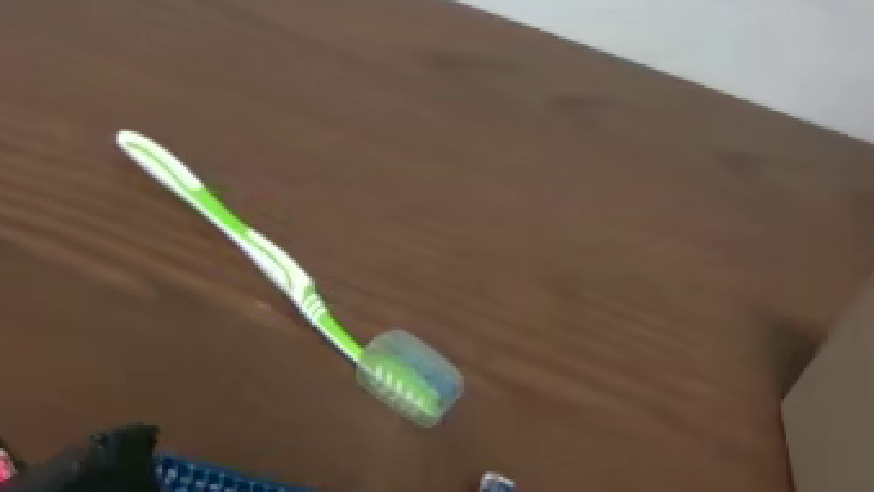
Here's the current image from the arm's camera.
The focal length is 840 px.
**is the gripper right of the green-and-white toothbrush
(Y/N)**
Y

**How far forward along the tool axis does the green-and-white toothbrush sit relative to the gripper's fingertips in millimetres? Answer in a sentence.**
The remaining forward travel before the fingers are even with the green-and-white toothbrush is 164 millimeters.

